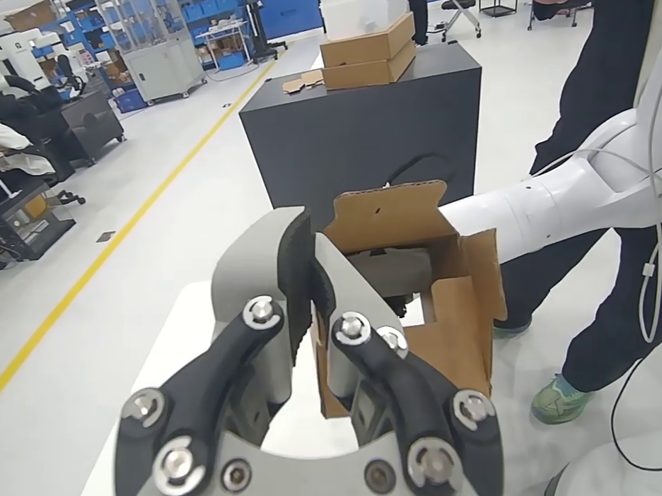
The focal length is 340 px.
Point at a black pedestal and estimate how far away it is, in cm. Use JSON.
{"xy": [318, 143], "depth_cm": 109.4}
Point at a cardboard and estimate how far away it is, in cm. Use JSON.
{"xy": [453, 340], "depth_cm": 16.1}
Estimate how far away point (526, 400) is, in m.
1.069
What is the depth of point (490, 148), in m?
2.220
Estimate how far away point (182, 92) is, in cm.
513.0
